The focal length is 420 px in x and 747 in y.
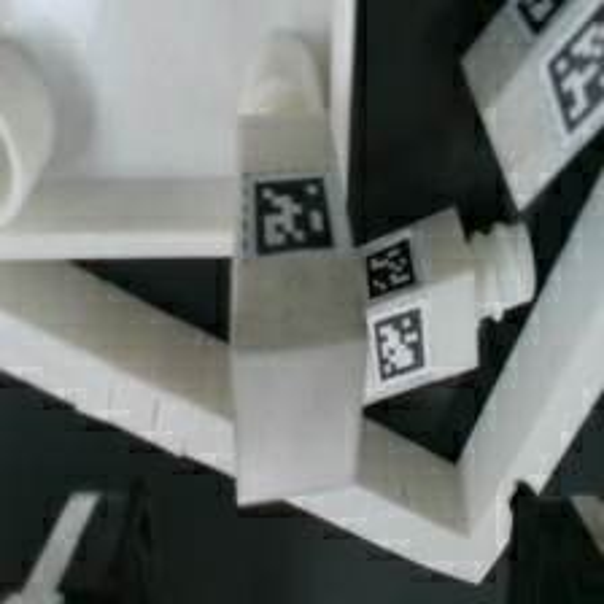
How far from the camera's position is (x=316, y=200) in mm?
114

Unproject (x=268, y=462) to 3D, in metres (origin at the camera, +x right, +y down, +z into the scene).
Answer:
(-0.009, 0.022, 0.101)

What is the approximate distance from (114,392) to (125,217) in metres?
0.050

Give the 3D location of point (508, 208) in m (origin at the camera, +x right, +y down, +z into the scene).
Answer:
(0.092, -0.022, 0.194)

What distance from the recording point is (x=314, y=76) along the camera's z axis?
0.159 m

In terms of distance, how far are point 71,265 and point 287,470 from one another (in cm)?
15.2

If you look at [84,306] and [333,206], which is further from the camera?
[84,306]

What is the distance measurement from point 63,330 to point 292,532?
0.150 metres

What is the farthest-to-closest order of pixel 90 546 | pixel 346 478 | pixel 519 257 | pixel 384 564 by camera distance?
1. pixel 384 564
2. pixel 519 257
3. pixel 346 478
4. pixel 90 546

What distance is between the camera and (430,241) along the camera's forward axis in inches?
7.37

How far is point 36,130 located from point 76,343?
0.176ft

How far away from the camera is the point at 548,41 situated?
0.140 m

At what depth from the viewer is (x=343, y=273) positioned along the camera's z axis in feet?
0.331

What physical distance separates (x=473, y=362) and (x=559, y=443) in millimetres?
54

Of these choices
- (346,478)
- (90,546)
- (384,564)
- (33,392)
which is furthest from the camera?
(384,564)

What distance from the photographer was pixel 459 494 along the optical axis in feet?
0.777

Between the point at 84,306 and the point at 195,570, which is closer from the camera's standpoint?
the point at 84,306

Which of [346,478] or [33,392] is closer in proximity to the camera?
[346,478]

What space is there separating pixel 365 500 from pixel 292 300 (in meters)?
0.142

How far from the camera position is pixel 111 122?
180 mm

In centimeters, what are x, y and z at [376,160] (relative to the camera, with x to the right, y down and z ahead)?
(3.1, -3.4, 18.7)

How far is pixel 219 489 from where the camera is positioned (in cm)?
26.0

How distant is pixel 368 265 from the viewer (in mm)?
194
